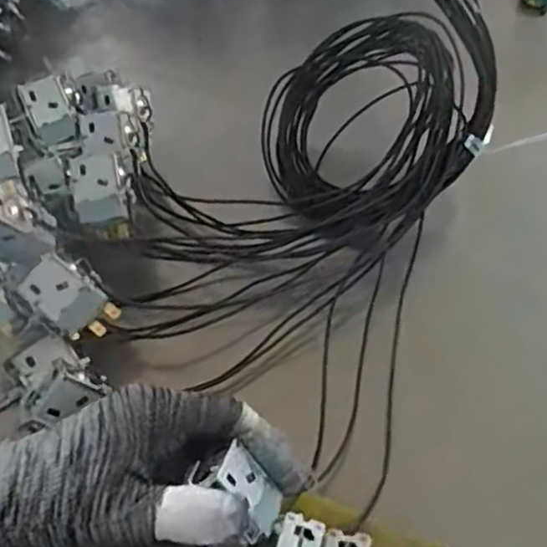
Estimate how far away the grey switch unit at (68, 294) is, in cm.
40.8
